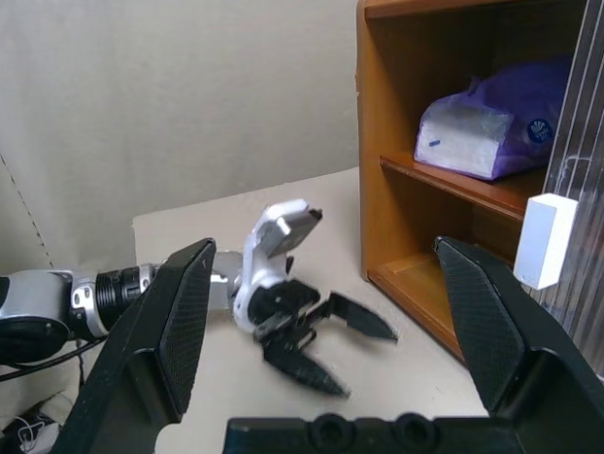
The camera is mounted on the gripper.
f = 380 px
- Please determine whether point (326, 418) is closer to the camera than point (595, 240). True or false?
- True.
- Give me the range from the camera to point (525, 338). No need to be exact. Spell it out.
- Seven centimetres.
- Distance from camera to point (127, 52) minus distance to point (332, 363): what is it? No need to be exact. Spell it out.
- Forty-three centimetres.
